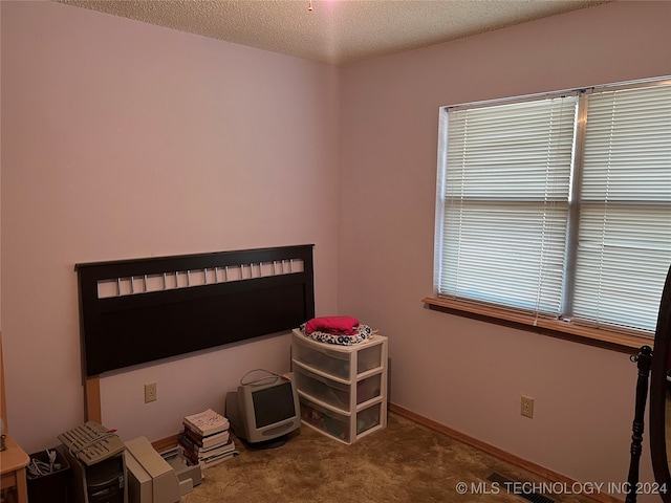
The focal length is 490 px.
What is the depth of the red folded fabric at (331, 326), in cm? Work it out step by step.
Opposite edges: (304, 325), (359, 325)
Actual size ≈ 33.7 cm
Size in the image = 359 − 304 = 55 px
Depth = focal length × actual size / size in the image = 490 × 33.7 / 55 = 300.2 cm
